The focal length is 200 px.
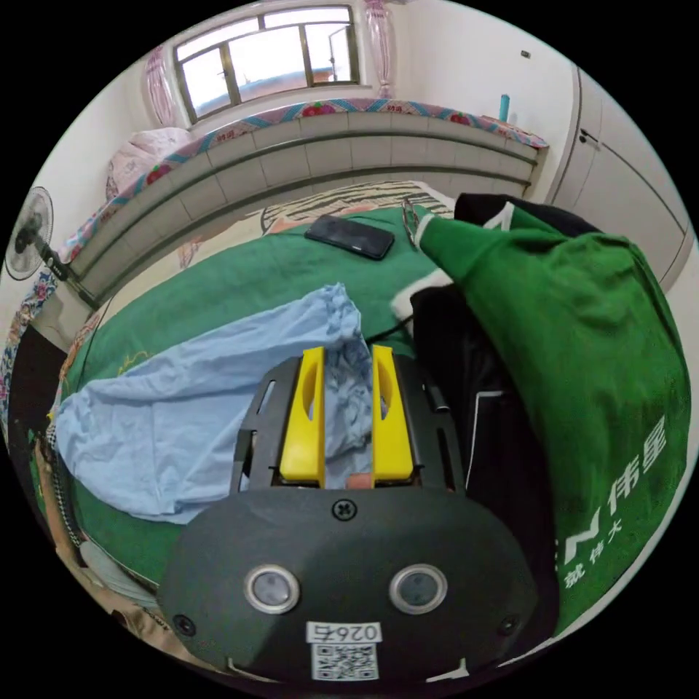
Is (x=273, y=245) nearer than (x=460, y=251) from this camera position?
No

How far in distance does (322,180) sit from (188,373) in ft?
4.054

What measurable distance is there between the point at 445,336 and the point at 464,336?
0.055 ft

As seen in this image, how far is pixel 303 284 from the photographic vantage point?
0.398m

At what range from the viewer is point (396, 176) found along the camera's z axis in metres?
0.998

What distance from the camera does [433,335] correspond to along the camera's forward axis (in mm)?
172

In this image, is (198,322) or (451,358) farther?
(198,322)

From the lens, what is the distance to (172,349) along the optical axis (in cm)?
34.2

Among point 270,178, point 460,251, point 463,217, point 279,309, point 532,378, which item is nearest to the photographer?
point 532,378

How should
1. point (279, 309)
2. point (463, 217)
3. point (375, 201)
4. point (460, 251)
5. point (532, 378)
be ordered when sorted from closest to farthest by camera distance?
point (532, 378) < point (460, 251) < point (463, 217) < point (279, 309) < point (375, 201)

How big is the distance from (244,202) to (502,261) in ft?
4.449

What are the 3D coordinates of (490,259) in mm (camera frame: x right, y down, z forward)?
(100, -67, 118)

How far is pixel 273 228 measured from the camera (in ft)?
1.757

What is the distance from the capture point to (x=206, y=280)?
434 millimetres

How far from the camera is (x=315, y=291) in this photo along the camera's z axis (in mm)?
350

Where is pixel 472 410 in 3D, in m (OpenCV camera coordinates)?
(0.093, 0.044, 0.137)

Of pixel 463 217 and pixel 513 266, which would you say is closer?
pixel 513 266

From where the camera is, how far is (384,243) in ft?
1.395

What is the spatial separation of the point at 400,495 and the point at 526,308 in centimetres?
12.6

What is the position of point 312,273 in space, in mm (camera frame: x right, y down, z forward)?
(-84, -169, 410)

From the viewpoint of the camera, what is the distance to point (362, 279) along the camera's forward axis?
392mm

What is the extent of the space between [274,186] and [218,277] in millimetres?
912

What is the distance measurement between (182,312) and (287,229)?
35.4 cm
